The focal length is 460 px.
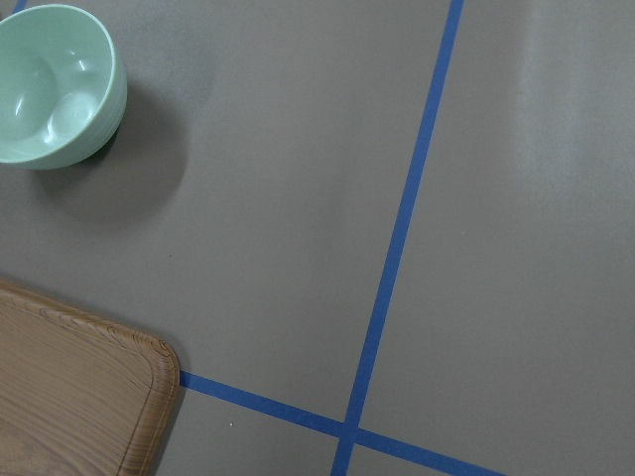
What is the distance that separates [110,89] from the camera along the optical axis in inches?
13.20

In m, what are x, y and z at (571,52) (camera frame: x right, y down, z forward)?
(0.192, -0.143, 0.348)

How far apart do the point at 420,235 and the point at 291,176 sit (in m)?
0.11

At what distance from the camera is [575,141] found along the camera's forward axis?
0.33 m

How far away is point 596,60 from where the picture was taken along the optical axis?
0.34m

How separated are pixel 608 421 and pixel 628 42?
0.897 ft

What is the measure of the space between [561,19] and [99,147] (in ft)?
1.23

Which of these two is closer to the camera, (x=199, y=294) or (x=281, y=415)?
(x=281, y=415)

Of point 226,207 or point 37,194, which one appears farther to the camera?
point 37,194

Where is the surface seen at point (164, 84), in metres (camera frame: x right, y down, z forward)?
(-0.131, -0.133, 0.393)

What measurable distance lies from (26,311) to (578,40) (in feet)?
1.52

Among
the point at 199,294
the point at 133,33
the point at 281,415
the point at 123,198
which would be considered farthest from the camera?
the point at 133,33

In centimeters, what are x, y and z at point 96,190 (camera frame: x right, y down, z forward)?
(-18.0, -4.1, 37.5)

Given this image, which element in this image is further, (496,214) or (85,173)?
(85,173)

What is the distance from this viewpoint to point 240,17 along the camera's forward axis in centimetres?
39.9

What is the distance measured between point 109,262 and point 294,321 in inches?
6.04

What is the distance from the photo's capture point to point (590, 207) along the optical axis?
31.7 cm

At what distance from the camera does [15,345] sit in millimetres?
335

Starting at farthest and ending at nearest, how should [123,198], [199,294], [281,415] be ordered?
1. [123,198]
2. [199,294]
3. [281,415]

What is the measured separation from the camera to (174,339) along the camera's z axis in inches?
13.20

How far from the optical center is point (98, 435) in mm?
309

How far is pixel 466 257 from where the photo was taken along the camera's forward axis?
321mm

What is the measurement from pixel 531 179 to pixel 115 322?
31.8 centimetres
